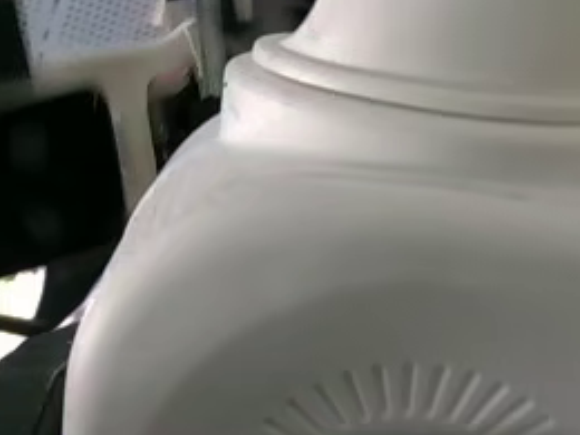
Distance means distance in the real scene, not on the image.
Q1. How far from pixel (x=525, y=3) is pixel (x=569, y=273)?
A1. 2.0 centimetres

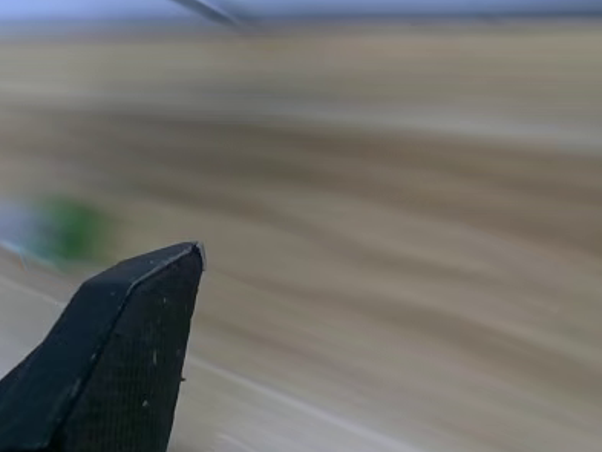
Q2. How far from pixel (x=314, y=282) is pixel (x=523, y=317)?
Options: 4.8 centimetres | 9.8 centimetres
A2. 9.8 centimetres

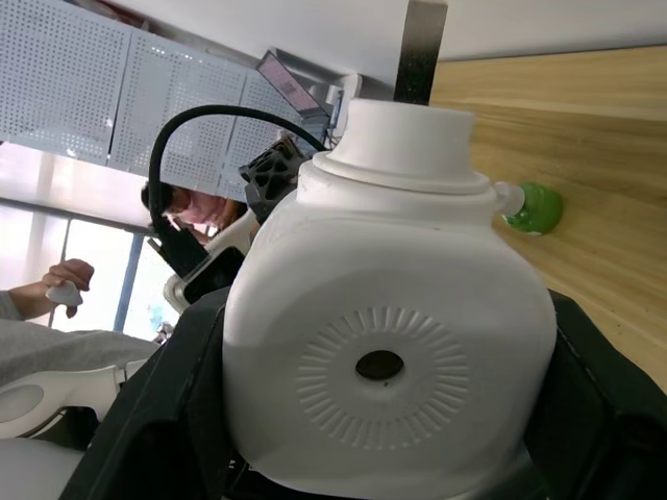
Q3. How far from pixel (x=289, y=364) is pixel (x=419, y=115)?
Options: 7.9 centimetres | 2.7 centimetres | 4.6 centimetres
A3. 4.6 centimetres

